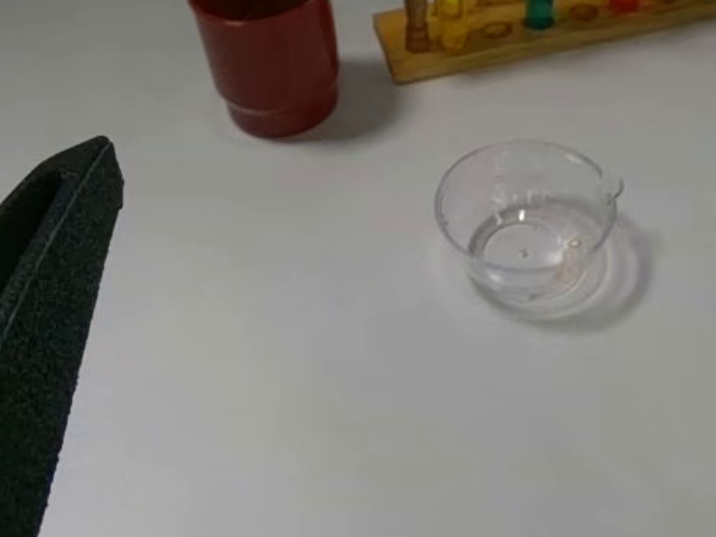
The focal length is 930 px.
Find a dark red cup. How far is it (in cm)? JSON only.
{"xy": [270, 32], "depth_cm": 50.6}
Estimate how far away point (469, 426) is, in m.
0.411
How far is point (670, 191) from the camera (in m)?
0.497
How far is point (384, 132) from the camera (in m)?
0.545
